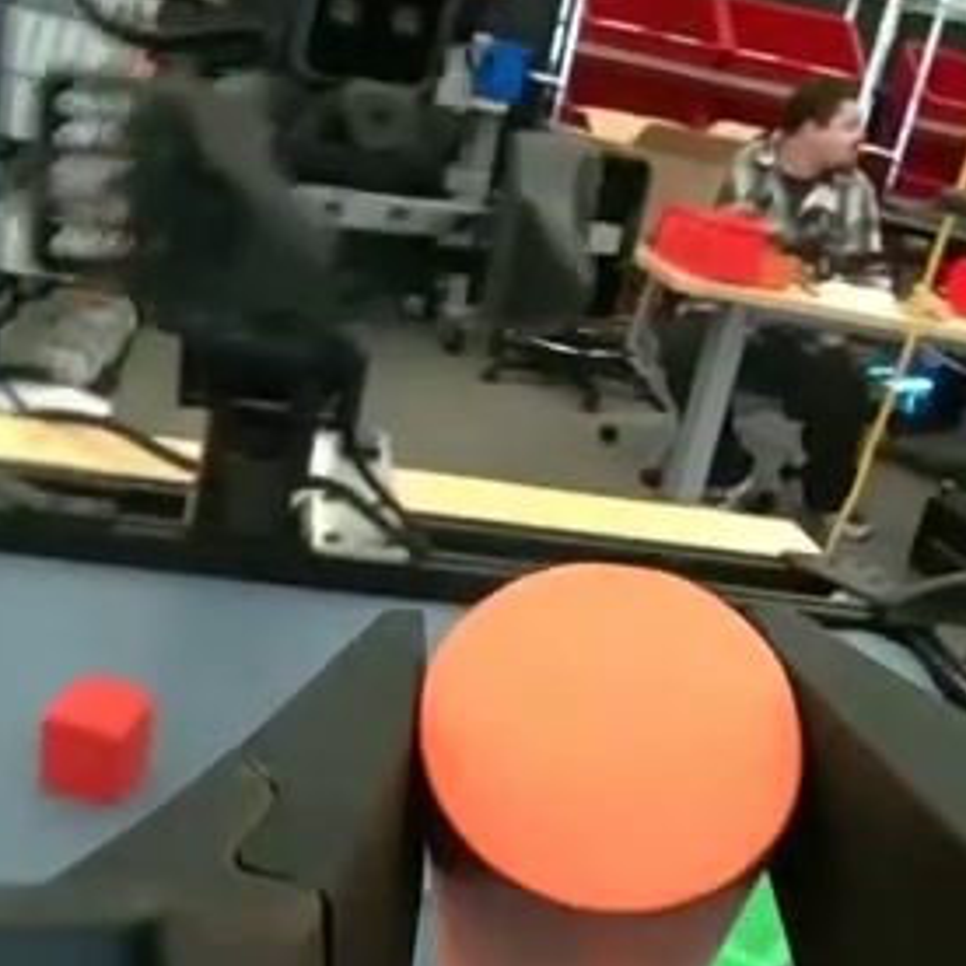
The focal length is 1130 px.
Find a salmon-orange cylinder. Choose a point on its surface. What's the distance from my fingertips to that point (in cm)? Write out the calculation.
Where the fingertips would meet: pixel (582, 651), depth ≈ 10.9 cm
Salmon-orange cylinder: pixel (610, 719), depth ≈ 8.2 cm
Forward = object depth - fingertip depth = 8.2 - 10.9 = -2.7 cm
Right of the fingertips ≈ -0.1 cm
Down from the fingertips ≈ 0.0 cm
Total distance = √(forward² + right² + down²) = √((-2.7)² + (-0.1)² + 0.0²) = 2.7 cm
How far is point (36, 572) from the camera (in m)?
0.52
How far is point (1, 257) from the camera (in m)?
2.53
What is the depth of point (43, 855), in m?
0.36
